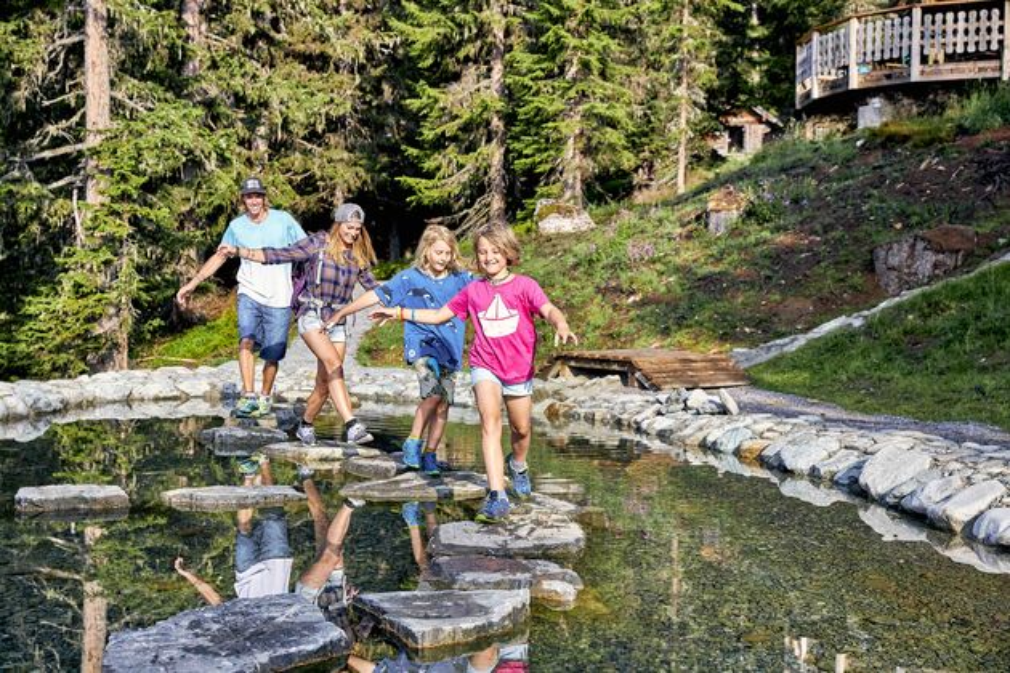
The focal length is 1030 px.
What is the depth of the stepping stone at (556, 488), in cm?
740.4
